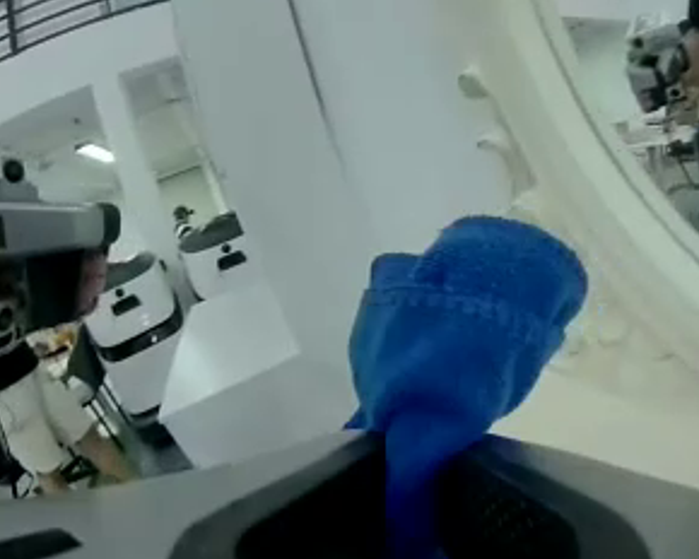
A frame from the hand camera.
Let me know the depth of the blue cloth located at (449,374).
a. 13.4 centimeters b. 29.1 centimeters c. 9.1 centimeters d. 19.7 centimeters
c. 9.1 centimeters
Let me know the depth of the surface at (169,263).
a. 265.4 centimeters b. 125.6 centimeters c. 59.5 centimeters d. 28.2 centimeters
a. 265.4 centimeters
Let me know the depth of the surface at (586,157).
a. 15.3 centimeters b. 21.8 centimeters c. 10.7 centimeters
b. 21.8 centimeters
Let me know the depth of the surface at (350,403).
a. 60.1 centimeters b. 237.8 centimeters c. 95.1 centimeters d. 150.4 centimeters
c. 95.1 centimeters
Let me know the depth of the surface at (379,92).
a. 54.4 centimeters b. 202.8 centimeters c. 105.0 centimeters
a. 54.4 centimeters
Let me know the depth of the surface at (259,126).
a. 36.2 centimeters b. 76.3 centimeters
b. 76.3 centimeters
